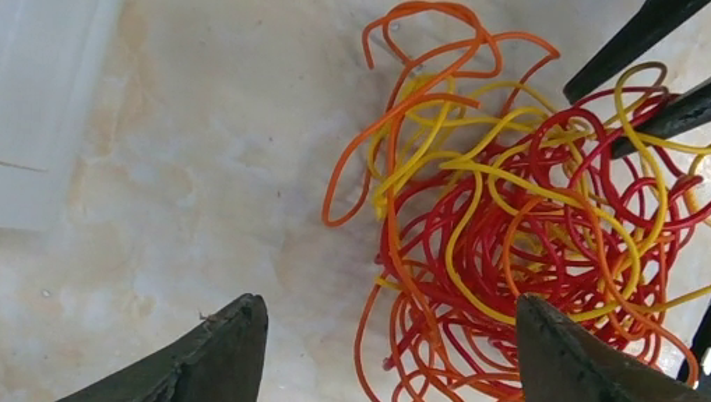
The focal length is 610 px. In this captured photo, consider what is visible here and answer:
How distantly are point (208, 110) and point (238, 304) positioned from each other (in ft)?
0.275

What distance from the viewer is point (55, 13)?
15.0cm

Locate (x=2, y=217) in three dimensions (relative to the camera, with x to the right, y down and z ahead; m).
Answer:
(-0.085, 0.004, 0.149)

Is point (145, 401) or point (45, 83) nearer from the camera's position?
point (145, 401)

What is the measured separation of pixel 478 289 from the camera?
0.192 meters

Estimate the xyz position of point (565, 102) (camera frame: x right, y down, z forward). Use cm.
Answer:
(7.9, -3.7, 22.6)

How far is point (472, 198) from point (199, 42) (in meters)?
0.099

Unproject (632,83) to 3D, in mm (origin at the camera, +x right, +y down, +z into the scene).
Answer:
(108, -46, 231)

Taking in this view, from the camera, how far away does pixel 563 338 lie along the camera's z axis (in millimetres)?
108

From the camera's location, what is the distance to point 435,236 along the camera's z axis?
8.25 inches

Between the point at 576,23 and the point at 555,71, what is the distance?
2.0cm

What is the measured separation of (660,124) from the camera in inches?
6.30

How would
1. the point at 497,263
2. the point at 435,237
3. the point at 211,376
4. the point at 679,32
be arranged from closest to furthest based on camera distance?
the point at 211,376, the point at 497,263, the point at 435,237, the point at 679,32

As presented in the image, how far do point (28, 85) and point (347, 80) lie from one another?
96mm

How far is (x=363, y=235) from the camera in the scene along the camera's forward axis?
21.3 centimetres

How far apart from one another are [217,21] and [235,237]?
69mm

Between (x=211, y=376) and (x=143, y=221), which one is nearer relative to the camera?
(x=211, y=376)

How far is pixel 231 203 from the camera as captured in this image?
201mm

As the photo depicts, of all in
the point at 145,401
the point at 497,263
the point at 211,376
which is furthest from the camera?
the point at 497,263

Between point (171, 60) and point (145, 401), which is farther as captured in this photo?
point (171, 60)

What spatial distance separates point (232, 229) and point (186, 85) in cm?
4.8

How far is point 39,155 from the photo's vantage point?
0.154m

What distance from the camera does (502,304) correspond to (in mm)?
188
